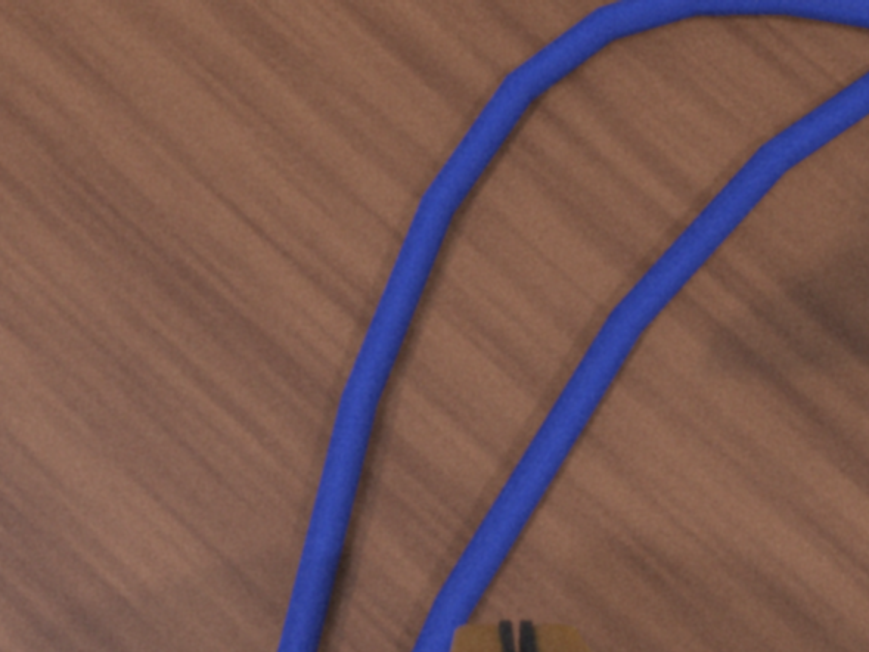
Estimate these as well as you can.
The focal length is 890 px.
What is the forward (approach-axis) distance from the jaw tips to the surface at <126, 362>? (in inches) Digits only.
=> 2.0
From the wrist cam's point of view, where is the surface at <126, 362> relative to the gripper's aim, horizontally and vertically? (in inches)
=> 2.2 to the left, 0.5 up
